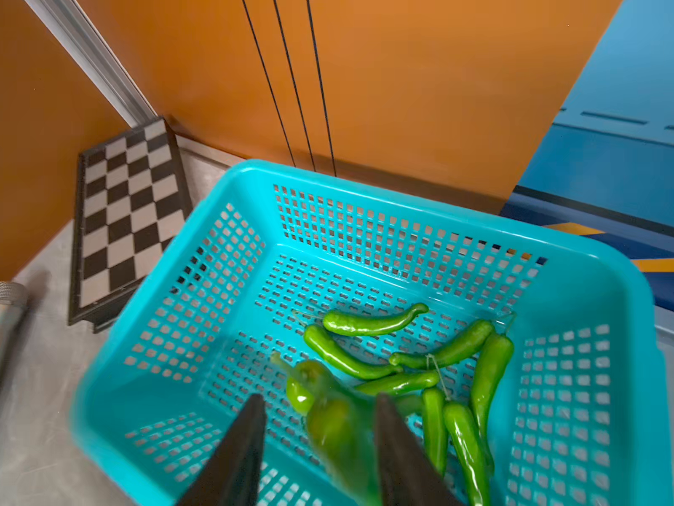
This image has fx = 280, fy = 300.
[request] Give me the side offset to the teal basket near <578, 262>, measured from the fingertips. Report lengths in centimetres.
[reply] right: 18.8
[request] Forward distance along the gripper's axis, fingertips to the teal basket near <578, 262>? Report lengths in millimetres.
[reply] 118
